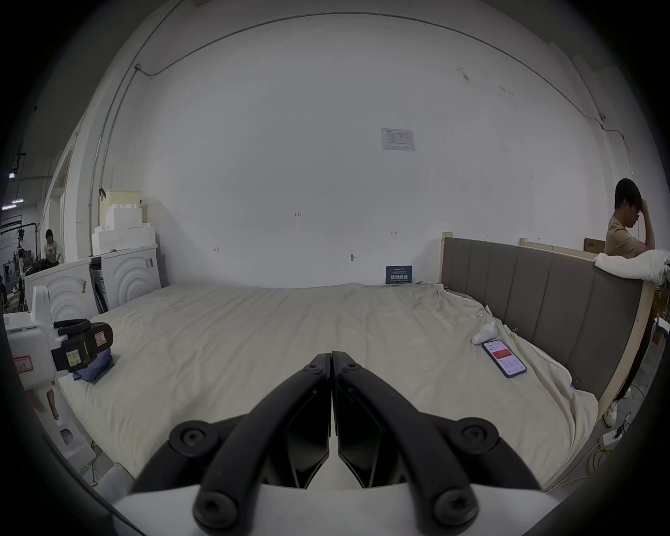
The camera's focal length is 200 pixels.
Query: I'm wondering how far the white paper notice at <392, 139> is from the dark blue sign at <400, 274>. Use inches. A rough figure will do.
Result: 36 in
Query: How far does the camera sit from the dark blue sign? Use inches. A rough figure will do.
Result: 50 in
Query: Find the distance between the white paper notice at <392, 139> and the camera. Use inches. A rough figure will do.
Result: 43 in
